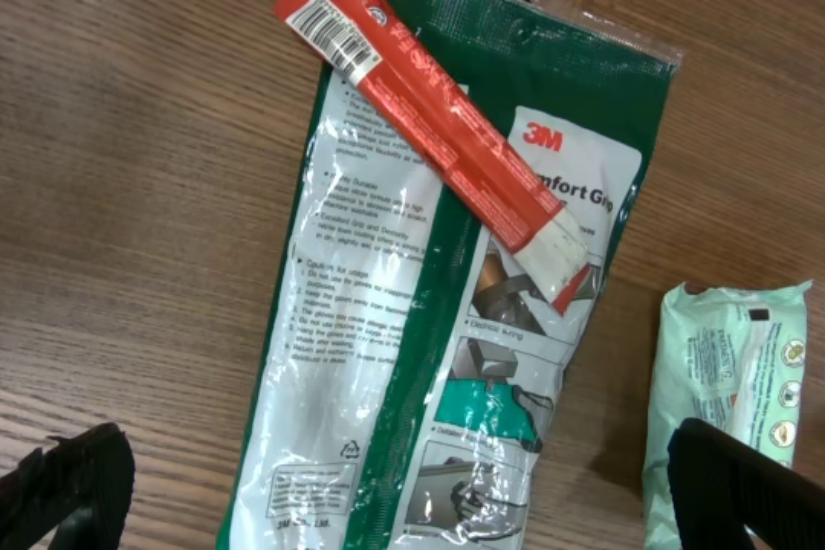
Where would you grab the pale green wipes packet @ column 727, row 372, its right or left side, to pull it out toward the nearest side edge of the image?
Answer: right
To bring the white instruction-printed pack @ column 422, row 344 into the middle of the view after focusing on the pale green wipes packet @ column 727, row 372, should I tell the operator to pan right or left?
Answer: left
